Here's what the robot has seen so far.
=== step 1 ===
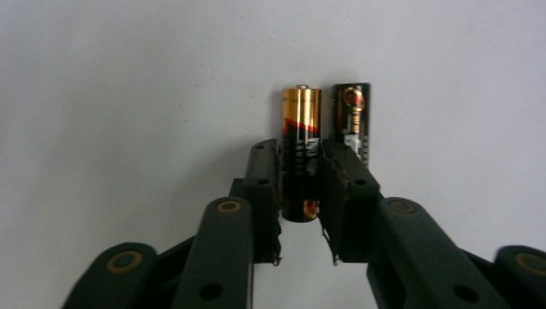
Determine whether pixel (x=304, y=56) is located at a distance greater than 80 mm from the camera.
Yes.

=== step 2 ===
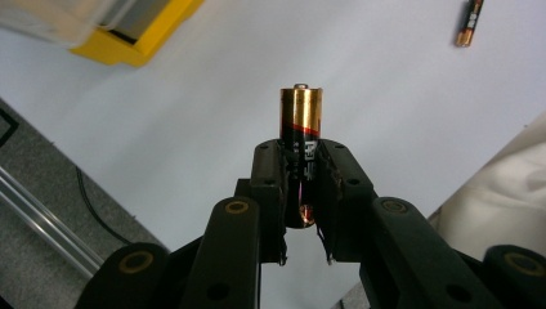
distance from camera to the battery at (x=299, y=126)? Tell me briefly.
Approximately 85 mm.

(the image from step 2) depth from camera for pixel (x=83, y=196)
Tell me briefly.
Roughly 959 mm from the viewpoint.

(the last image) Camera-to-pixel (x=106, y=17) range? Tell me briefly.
213 mm.

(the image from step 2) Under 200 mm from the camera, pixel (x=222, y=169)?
No.

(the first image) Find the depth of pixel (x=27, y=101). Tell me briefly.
Estimated at 95 mm.

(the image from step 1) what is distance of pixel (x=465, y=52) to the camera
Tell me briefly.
115 mm from the camera.

